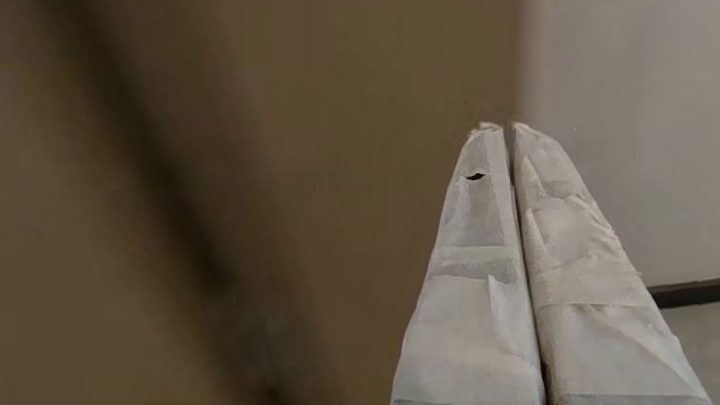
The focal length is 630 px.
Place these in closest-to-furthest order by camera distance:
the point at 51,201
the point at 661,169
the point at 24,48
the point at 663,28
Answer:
the point at 24,48
the point at 51,201
the point at 663,28
the point at 661,169

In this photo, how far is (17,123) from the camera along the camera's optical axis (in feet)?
1.214

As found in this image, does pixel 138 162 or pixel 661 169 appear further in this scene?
pixel 661 169

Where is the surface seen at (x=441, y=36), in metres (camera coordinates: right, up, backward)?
(0.049, 0.101, -0.371)

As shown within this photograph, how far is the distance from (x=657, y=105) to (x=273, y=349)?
1.521 ft

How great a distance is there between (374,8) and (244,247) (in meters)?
0.246

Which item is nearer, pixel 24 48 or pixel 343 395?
pixel 24 48

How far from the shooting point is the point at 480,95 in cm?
40.3

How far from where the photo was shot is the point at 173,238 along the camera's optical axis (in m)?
0.486

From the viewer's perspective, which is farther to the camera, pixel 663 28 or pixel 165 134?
pixel 663 28

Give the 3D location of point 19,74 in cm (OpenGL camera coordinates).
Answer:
(-17.7, 6.8, -35.7)

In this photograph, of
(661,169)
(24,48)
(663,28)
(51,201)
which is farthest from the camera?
(661,169)

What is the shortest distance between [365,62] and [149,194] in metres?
0.181

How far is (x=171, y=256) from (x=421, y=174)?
0.193m

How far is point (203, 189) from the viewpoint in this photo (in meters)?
0.477

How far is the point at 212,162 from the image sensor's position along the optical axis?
1.498 ft

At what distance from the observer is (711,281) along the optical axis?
849mm

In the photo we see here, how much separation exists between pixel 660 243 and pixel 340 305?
460 millimetres

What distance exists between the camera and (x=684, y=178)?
692 mm

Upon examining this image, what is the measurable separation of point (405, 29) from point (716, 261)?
0.671 metres

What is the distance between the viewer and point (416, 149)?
43.8cm

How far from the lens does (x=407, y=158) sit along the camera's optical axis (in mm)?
445

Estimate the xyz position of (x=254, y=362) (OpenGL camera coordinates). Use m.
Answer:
(-0.099, -0.155, -0.637)
